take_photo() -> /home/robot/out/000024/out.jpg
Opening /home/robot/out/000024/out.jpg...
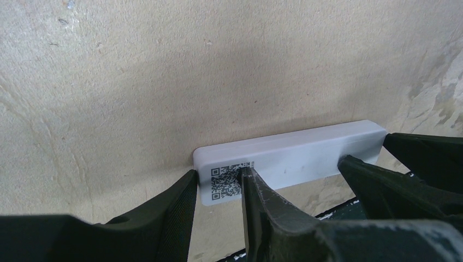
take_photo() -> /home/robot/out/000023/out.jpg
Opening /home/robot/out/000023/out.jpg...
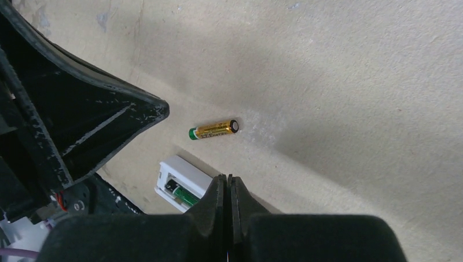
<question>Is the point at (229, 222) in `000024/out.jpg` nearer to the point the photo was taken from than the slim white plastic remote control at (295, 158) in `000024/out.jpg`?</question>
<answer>no</answer>
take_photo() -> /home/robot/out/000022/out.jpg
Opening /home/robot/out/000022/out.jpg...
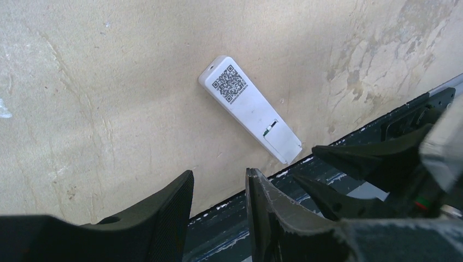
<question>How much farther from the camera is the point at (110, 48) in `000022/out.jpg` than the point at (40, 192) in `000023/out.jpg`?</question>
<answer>6.9 cm</answer>
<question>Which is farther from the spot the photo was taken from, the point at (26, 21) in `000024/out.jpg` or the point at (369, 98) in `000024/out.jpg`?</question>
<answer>the point at (369, 98) in `000024/out.jpg`</answer>
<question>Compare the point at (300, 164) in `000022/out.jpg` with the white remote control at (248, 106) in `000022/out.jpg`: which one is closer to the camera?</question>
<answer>the white remote control at (248, 106) in `000022/out.jpg`</answer>
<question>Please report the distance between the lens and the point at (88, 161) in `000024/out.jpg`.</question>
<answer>approximately 13.4 cm</answer>
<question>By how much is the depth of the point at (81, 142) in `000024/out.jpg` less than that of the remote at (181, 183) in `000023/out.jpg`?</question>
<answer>8.6 cm</answer>
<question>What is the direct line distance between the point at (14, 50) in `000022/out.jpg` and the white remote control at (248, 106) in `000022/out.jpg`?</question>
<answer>approximately 18.4 cm</answer>
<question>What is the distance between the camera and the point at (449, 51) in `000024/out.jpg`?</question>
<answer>approximately 19.6 cm</answer>
